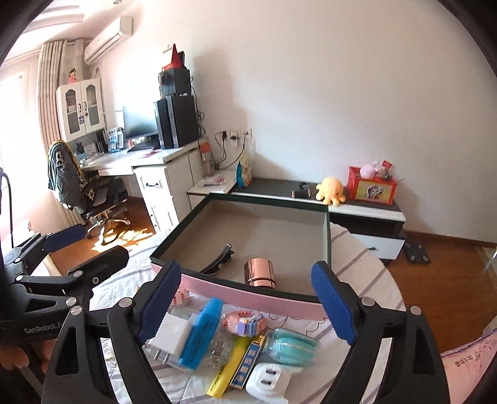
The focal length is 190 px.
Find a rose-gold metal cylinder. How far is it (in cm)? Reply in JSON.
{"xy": [259, 271], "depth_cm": 26.6}
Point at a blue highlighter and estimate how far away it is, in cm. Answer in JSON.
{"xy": [202, 331], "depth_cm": 19.0}
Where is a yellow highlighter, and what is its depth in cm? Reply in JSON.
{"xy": [232, 366], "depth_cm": 16.9}
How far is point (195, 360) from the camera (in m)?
0.16
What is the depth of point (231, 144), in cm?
138.8
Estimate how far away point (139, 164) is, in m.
1.09
